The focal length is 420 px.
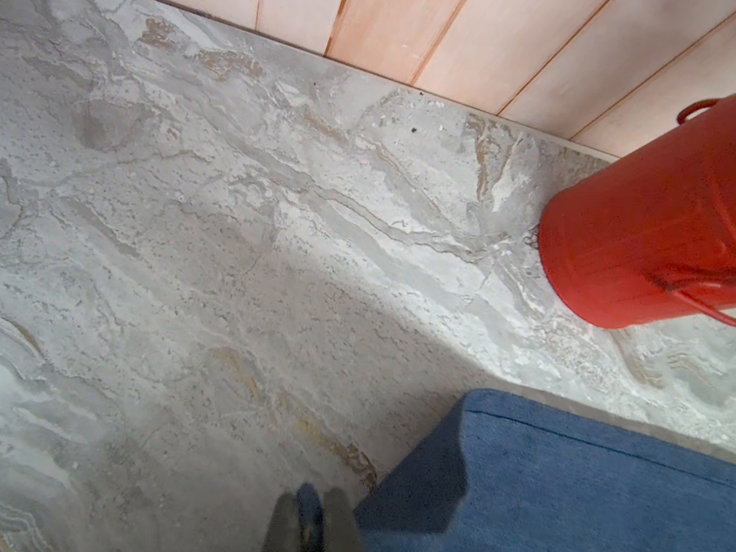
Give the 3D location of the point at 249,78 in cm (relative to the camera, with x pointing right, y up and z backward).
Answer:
(-7.2, 11.0, -24.3)

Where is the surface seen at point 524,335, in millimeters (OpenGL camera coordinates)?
(91, -33, -268)

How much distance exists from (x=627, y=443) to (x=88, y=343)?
0.977 feet

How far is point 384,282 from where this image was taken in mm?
243

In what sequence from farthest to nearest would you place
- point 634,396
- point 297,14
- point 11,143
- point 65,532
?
1. point 634,396
2. point 297,14
3. point 11,143
4. point 65,532

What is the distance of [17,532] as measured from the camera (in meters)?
0.16

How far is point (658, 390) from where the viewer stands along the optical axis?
11.57 inches

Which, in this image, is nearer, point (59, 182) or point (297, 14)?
point (59, 182)

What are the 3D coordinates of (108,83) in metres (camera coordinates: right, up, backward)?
(-0.143, 0.099, -0.213)

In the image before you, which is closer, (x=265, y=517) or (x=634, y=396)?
(x=265, y=517)

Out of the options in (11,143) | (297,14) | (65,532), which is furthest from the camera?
(297,14)

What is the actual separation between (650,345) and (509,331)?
0.340ft

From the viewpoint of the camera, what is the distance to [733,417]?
1.018ft

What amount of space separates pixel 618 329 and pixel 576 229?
0.240 feet

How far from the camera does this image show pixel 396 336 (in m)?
0.24

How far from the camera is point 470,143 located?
0.29 meters

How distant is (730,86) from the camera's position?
30.3cm

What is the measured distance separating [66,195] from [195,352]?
98 mm

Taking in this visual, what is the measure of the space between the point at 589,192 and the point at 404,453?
0.575ft

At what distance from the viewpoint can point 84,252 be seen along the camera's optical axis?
0.19 meters

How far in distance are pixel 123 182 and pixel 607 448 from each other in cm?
30.2

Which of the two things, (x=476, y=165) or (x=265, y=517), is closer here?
(x=265, y=517)

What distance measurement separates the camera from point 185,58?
23.2 centimetres
